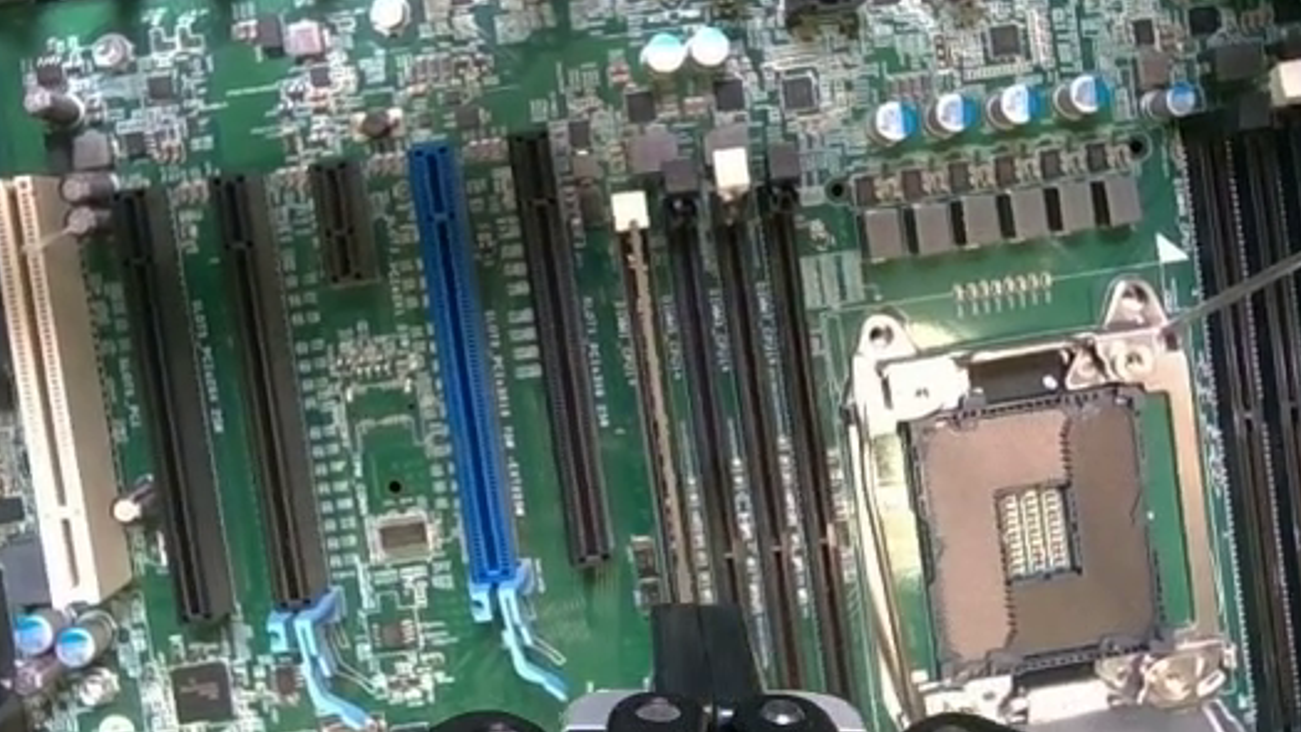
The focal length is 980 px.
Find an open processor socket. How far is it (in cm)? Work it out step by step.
Pixel: (1036, 519)
Opposite edges: (865, 558), (1204, 508)
Size in the image = √((1204 − 865)² + (558 − 508)²) = 343 px
True size ≈ 7.7 cm
Distance = focal length × true size ÷ size in the image = 980 × 7.7 ÷ 343 = 22.0 cm
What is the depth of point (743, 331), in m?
0.21
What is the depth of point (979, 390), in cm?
21.2
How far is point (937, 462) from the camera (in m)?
0.21
